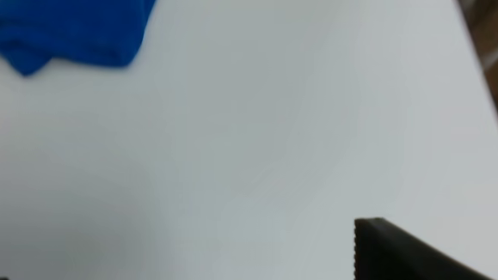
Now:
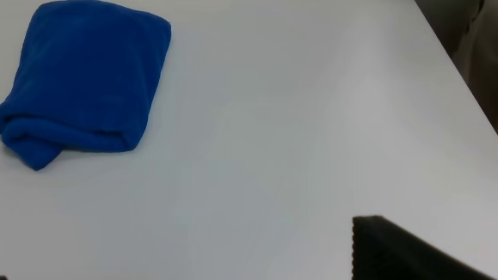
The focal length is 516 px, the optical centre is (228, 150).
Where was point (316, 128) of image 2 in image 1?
[314, 67]
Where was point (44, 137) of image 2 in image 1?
[33, 46]
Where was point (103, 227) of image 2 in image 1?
[89, 145]
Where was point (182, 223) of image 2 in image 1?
[168, 152]
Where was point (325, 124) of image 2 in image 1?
[324, 64]
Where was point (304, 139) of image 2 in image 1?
[300, 78]
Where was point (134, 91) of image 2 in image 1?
[131, 4]
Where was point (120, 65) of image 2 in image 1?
out of view
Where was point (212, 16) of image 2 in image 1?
out of view
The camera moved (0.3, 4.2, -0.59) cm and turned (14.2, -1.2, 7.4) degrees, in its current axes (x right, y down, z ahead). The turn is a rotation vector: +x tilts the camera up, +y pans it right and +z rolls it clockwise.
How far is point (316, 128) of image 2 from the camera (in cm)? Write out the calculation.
In image 1: (314, 67)
Lens distortion: small
Corrected for the turn = (314, 67) rotated by (-14.2, 1.2, -7.4) degrees = (321, 184)
Shift in y = 184 - 128 = 56 px
Pixels from centre = 184 - 150 = 34 px
Depth = (focal length * move down - pixels from centre * move ahead) / shift = (516 * 4.2 - 34 * (-0.59)) / 56 = (2167.2 - (-20.06)) / 56 = 2187.26 / 56 = 39.1 cm
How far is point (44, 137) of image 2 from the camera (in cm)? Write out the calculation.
In image 1: (33, 46)
Lens distortion: small
Corrected for the turn = (33, 46) rotated by (-14.2, 1.2, -7.4) degrees = (44, 200)
Shift in y = 200 - 137 = 63 px
Pixels from centre = 200 - 150 = 50 px
Depth = (focal length * move down - pixels from centre * move ahead) / shift = (516 * 4.2 - 50 * (-0.59)) / 63 = (2167.2 - (-29.5)) / 63 = 2196.7 / 63 = 34.9 cm
